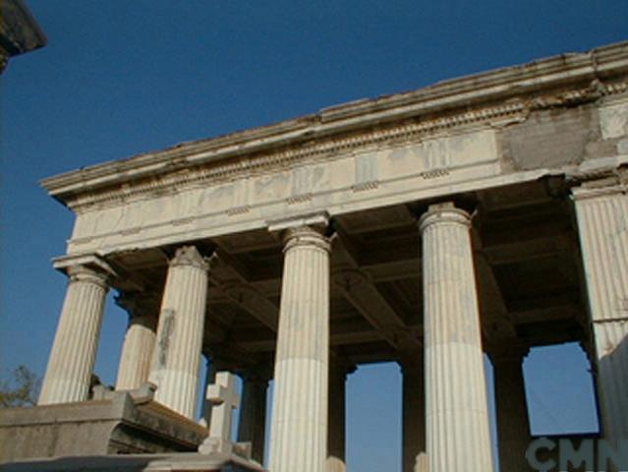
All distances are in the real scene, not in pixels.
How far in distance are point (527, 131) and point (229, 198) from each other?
30.7ft

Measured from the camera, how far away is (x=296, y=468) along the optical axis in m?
15.8

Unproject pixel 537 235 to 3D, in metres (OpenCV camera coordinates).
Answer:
(7.14, -0.02, 20.59)

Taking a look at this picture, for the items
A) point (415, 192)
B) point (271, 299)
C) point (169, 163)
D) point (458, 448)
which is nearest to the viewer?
point (458, 448)

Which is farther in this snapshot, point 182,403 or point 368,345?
point 368,345

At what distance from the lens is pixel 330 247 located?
19266 mm

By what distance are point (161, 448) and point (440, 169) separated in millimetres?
10685

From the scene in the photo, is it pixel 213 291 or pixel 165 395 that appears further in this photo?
pixel 213 291

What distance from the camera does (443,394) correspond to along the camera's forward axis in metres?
15.2

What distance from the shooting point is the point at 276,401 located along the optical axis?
55.3 ft

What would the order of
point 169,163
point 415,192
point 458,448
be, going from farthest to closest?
point 169,163
point 415,192
point 458,448

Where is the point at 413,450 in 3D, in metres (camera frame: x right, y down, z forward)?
(3.84, 8.32, 24.94)

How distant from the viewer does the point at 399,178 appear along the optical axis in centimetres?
1859

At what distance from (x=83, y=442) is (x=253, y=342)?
1872 centimetres

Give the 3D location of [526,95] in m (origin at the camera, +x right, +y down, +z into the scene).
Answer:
(5.89, -3.89, 17.88)

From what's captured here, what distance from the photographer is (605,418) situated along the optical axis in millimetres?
14016

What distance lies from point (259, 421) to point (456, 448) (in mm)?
16680

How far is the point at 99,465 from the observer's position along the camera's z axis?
339 inches

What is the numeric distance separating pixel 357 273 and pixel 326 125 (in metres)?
5.59

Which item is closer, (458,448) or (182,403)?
(458,448)

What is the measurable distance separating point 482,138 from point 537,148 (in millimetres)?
1578

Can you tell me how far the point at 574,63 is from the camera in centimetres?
1723

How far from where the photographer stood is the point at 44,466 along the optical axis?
29.6 feet
